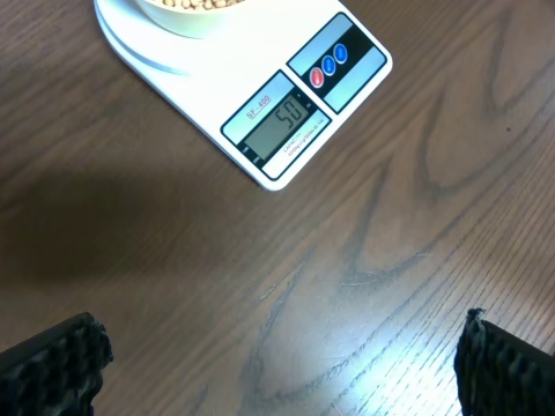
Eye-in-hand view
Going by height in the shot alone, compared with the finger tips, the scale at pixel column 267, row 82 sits higher.
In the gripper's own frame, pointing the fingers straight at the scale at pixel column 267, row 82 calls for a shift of 1.3 centimetres left and 3.4 centimetres up.
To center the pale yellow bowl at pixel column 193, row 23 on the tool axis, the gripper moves 5.7 centimetres left and 7.3 centimetres up.
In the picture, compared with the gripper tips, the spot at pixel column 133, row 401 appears lower.
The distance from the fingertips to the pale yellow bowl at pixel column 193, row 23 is 21.3 centimetres.
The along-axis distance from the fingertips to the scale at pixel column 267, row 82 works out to 22.1 centimetres.
